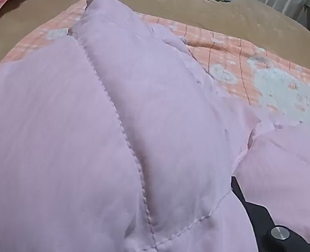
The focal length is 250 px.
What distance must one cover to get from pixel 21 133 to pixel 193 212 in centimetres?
4.9

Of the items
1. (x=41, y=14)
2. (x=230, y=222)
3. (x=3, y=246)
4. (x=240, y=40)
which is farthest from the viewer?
(x=240, y=40)

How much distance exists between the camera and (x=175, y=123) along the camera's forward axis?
65 mm

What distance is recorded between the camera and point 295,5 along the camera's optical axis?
92.14 inches

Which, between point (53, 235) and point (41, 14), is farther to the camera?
point (41, 14)

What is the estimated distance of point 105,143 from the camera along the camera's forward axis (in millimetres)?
58

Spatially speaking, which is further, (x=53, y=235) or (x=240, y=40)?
(x=240, y=40)

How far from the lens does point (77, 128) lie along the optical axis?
0.058 m

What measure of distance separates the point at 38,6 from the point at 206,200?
69.3cm

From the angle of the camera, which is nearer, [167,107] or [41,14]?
[167,107]

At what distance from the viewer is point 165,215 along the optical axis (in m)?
0.060

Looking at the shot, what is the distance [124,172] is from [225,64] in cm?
54.7

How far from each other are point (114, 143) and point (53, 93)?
2.1cm

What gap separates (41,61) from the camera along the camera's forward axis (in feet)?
0.225

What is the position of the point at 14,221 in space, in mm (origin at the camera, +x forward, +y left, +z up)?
(49, 33, -22)

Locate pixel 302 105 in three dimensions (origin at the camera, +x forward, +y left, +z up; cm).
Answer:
(51.6, -34.6, 5.0)

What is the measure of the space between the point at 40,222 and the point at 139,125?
0.109ft

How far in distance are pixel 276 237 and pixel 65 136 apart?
0.071 m

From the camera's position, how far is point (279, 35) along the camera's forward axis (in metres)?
0.948

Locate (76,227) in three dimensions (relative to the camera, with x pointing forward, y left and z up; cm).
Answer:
(5.1, 1.8, -2.3)

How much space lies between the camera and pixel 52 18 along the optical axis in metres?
0.530

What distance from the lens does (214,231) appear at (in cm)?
6.5

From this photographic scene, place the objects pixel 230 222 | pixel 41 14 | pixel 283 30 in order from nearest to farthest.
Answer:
pixel 230 222, pixel 41 14, pixel 283 30
